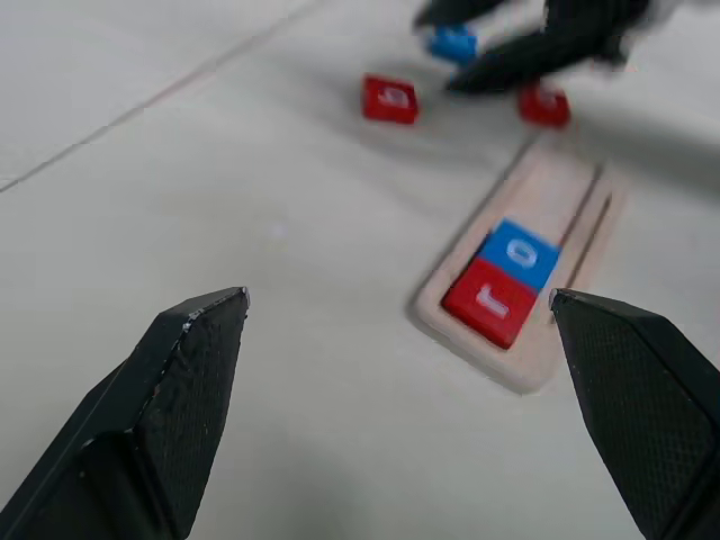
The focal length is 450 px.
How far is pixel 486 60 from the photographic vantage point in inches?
8.47

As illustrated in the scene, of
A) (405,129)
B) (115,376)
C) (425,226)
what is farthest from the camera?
(405,129)

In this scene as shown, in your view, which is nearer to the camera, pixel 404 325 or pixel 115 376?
pixel 115 376

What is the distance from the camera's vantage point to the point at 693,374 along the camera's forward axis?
6.3cm

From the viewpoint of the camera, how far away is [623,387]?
0.075 m

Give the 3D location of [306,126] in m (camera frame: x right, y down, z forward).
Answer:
(-0.027, -0.074, 0.225)

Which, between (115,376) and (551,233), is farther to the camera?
(551,233)

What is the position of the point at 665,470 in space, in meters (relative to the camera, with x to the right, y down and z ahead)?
(0.045, 0.029, 0.065)

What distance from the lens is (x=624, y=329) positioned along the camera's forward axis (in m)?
0.075

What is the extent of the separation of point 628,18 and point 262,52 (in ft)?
0.611

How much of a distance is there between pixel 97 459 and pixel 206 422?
0.071 ft

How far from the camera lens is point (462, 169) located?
23.0 cm

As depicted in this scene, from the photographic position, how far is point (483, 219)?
0.684ft

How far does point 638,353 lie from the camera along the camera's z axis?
0.071 m

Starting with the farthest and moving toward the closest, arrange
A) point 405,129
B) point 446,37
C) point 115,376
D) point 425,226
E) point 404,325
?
point 446,37 → point 405,129 → point 425,226 → point 404,325 → point 115,376

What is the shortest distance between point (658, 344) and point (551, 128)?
0.229m

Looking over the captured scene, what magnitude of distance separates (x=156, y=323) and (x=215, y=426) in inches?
0.86

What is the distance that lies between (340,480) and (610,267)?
6.36 inches

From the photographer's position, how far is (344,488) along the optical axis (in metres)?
0.122

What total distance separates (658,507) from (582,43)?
0.675ft

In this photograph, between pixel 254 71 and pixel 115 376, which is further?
pixel 254 71

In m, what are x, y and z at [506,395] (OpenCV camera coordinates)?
(0.053, 0.044, 0.158)

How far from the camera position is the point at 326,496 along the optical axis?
0.117 m
